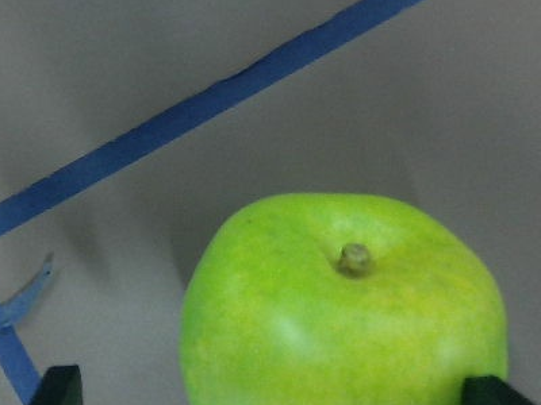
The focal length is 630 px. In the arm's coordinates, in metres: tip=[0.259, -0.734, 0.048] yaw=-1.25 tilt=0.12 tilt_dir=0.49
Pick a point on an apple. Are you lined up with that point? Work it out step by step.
Apple: pixel (346, 331)
Where the gripper would land: (268, 376)
Offset right in the image ≈ 0.017 m
Offset up in the image ≈ 0.016 m
Image right, in the arm's axes = (cos(yaw), sin(yaw)) = (cos(-1.25), sin(-1.25)) = (0.315, -0.949)
Image up, in the arm's axes = (-sin(yaw), cos(yaw)) = (0.949, 0.315)
Move = offset right × image right + offset up × image up = 0.017 × (0.315, -0.949) + 0.016 × (0.949, 0.315) = (0.021, -0.011) m
Goal = tip + move = (0.259, -0.734) + (0.021, -0.011) = (0.280, -0.745) m
Distance to move = √(0.021² + (-0.011)²) = 0.024 m
Lined up (within 0.02 m)? 0.024 ≥ 0.02, so no
